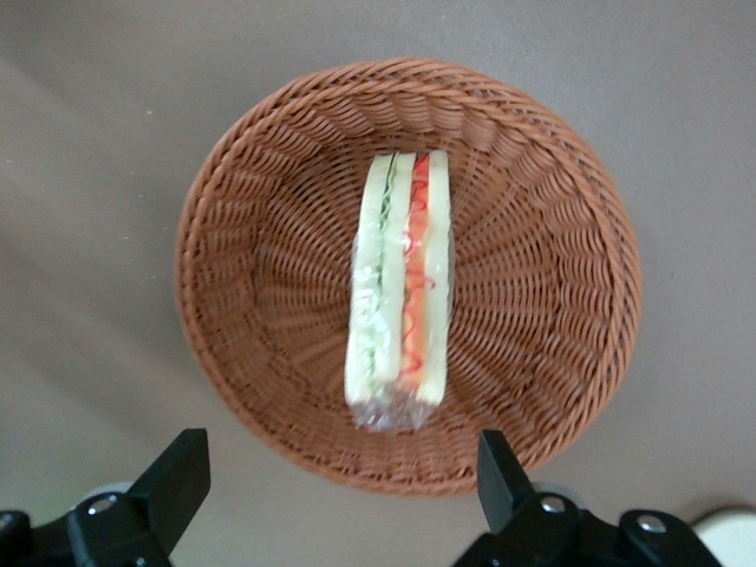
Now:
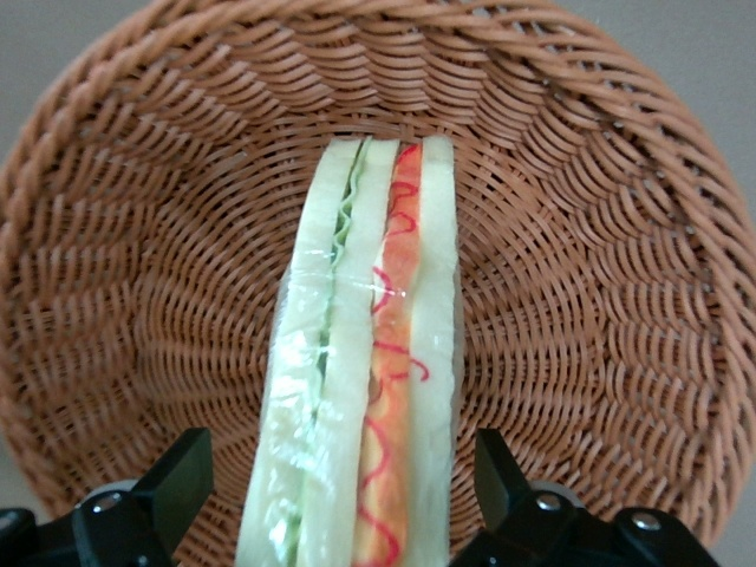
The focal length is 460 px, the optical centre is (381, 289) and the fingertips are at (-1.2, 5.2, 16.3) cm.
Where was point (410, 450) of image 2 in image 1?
[426, 319]
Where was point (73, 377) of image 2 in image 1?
[224, 311]
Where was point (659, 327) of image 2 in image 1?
[583, 258]
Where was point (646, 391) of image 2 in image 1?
[581, 299]
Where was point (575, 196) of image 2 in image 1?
[527, 179]
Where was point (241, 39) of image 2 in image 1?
[322, 106]
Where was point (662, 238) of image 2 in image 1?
[574, 202]
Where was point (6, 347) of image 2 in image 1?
[192, 290]
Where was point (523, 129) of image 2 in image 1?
[491, 141]
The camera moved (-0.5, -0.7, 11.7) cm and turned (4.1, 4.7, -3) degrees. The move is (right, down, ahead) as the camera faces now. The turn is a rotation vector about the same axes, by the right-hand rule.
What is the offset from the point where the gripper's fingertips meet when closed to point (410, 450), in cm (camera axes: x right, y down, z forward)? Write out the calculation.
Same point in image 1: (426, 319)
Lens distortion: small
Without the rotation = (426, 319) rotated by (-4.1, -4.7, 3) degrees = (386, 353)
Shift in y = 353 - 450 = -97 px
Pixels from centre = 353 - 289 = 64 px
Depth = (focal length × move down - pixels from centre × move ahead) / shift = (460 × (-0.7) - 64 × 11.7) / (-97) = (-322 - 748.8) / (-97) = -1070.8 / (-97) = 11.0 cm
Right of the camera = (x - centre x) × depth / focal length = (410 - 381) × 11.0 / 460 = 0.7 cm
Down from the camera = (y - centre y) × depth / focal length = (450 - 289) × 11.0 / 460 = 3.9 cm
Offset = (right, down, depth) - fingertips = (0.7, 3.9, 11.0) - (-1.2, 5.2, 16.3) = (1.9, -1.3, -5.3) cm
Between the fingers? no
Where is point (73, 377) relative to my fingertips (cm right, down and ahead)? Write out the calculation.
Same point in image 1: (224, 311)
Lens distortion: small
Without the rotation = (224, 311) rotated by (-4.1, -4.7, 3) degrees = (178, 336)
Shift in x = 178 - 73 = 105 px
Pixels from centre = 178 - 381 = -203 px
Depth = (focal length × move right - pixels from centre × move ahead) / shift = (460 × (-0.5) - (-203) × 11.7) / 105 = (-230 - (-2375.1)) / 105 = 2145.1 / 105 = 20.4 cm
Right of the camera ≈ -13.8 cm
Down from the camera ≈ 4.0 cm
Offset = (right, down, depth) - fingertips = (-13.8, 4.0, 20.4) - (-1.2, 5.2, 16.3) = (-12.6, -1.2, 4.1) cm
Between the fingers? no
